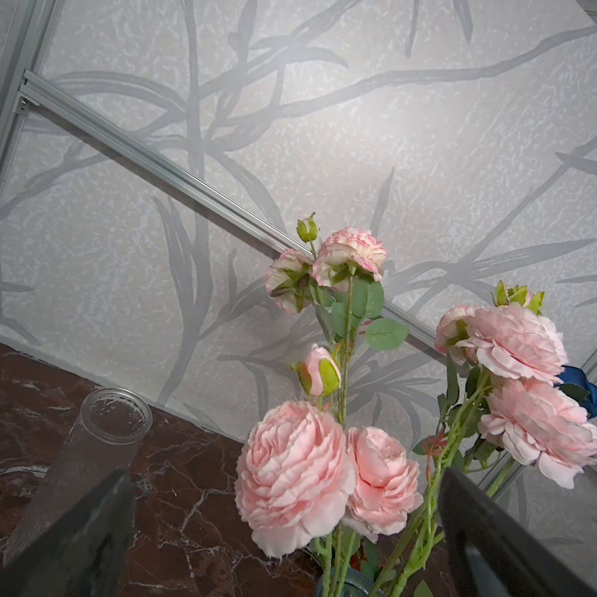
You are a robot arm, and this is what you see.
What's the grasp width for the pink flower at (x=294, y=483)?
6.6 centimeters
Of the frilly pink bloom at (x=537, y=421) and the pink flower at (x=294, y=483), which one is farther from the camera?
the frilly pink bloom
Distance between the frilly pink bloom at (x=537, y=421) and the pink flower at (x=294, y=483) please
18.2 centimeters
